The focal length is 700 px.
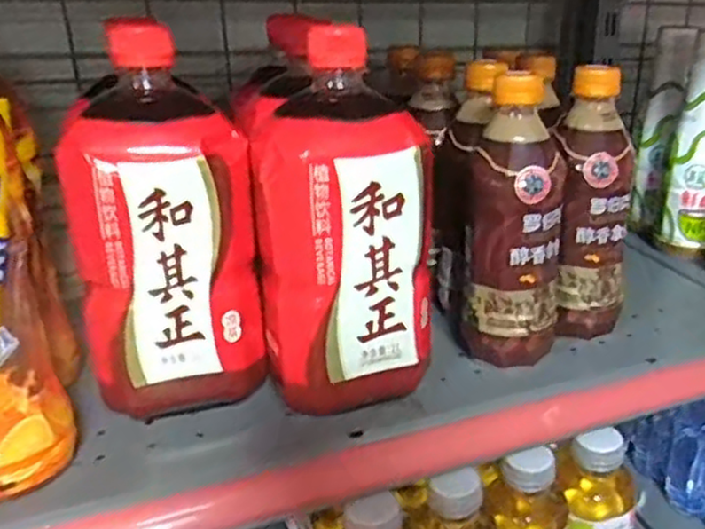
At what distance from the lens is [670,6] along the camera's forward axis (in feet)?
2.33

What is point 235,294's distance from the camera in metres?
0.42

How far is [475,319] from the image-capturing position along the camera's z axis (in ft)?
1.49

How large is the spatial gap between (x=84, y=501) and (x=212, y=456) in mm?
66

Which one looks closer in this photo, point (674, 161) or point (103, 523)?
point (103, 523)

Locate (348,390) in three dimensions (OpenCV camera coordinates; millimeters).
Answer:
(-1, 73, 415)

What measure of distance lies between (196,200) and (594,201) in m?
0.25

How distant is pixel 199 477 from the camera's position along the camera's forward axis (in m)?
0.42

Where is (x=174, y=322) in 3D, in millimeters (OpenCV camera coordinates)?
(-95, 32, 407)

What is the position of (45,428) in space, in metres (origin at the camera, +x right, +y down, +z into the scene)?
(-0.145, 0.079, 0.368)

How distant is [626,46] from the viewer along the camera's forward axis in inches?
28.24

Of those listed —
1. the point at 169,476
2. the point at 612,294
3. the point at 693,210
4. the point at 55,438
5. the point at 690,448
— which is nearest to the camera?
the point at 55,438

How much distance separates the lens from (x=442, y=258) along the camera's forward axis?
1.715 feet

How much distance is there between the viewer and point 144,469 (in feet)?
1.35

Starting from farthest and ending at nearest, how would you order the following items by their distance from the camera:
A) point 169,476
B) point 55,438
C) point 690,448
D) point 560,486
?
point 690,448 → point 560,486 → point 169,476 → point 55,438

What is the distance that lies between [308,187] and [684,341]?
0.31 metres

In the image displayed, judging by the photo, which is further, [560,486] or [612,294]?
[560,486]

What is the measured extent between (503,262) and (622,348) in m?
0.13

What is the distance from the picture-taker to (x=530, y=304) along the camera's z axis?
43.7 centimetres

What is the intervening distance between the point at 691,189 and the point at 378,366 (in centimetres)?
36.2

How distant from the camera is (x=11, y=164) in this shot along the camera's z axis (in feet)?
1.12

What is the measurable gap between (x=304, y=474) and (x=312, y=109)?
8.32 inches

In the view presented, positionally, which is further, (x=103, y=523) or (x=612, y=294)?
(x=612, y=294)
